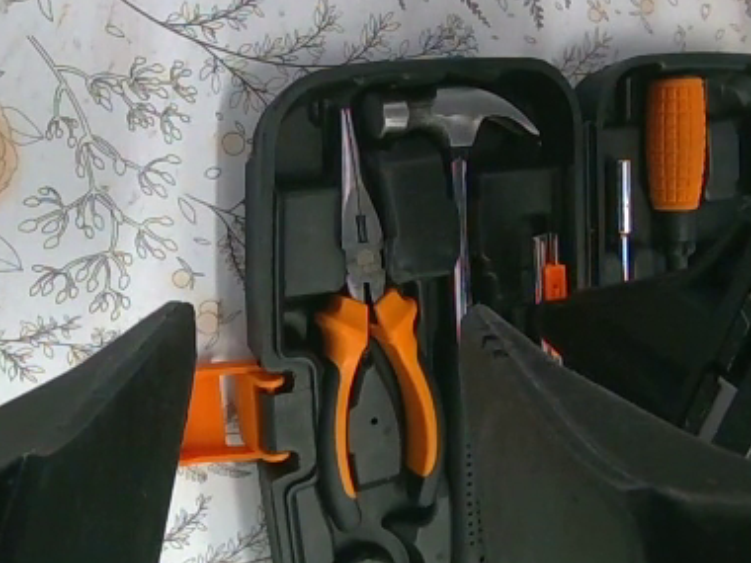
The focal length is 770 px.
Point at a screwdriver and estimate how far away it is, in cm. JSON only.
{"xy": [674, 99], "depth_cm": 34.9}
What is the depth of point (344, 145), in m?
0.29
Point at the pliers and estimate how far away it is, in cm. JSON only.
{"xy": [344, 319], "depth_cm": 28.9}
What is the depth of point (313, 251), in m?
0.28
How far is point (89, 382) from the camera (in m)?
0.10
